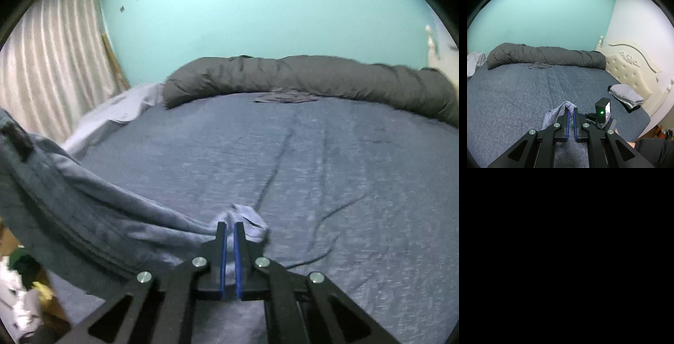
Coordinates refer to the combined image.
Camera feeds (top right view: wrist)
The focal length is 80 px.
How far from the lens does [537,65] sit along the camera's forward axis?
2.578 ft

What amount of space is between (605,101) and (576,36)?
1.261 meters

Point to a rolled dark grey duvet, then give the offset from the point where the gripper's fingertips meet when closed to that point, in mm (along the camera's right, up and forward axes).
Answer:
(547, 58), offset (-274, 394, 741)

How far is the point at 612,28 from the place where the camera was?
1002 mm

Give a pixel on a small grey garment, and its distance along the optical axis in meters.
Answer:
[539, 65], 0.795 meters

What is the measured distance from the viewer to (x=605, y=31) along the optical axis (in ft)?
3.729

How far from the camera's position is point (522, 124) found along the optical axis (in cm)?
32.5

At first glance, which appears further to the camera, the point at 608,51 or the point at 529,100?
the point at 608,51

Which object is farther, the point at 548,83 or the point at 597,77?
the point at 597,77

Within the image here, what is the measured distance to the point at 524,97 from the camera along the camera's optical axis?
1.486 feet

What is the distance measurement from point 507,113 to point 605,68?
1363 millimetres

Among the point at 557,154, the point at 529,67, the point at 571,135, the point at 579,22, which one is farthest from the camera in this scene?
the point at 579,22

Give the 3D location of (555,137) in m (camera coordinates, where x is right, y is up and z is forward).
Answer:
(-0.014, -0.044, 0.063)

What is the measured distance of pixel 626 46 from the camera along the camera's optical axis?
31.62 inches

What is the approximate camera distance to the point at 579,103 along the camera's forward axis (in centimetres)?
55.9

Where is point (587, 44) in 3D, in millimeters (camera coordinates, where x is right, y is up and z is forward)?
(295, 786, 1255)

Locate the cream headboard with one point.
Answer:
(628, 72)

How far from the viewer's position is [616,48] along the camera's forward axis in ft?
3.206

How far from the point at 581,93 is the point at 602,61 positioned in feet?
2.450

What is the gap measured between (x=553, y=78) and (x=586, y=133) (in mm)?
676
